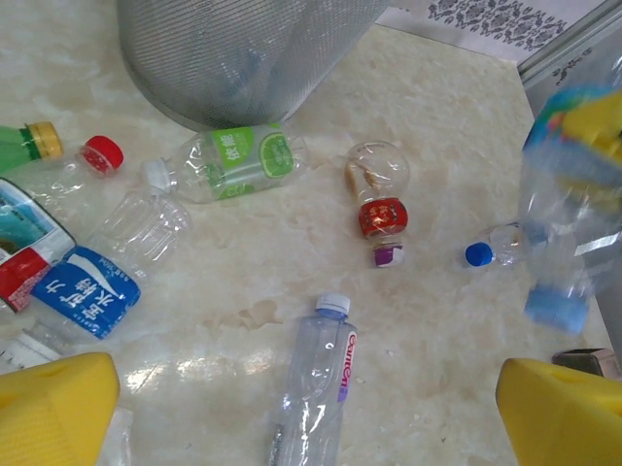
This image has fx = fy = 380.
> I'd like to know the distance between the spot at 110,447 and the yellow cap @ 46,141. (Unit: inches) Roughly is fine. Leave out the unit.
10
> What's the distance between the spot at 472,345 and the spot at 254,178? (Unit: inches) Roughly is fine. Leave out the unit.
14
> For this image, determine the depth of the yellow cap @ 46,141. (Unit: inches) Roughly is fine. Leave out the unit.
12
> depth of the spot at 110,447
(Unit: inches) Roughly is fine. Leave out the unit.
11
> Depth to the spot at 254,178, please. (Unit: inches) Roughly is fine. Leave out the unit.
15
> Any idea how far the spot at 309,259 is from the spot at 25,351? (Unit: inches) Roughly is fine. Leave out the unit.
10
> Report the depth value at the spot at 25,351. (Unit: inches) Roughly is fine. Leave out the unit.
10
